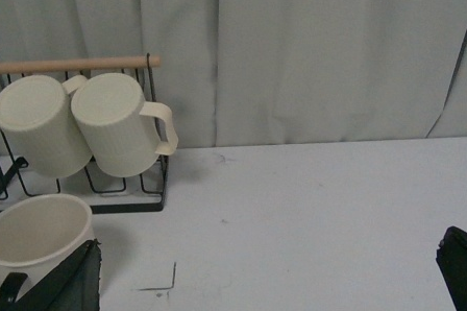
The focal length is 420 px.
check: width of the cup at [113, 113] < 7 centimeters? no
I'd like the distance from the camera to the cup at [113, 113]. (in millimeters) 415 millimeters, roughly.
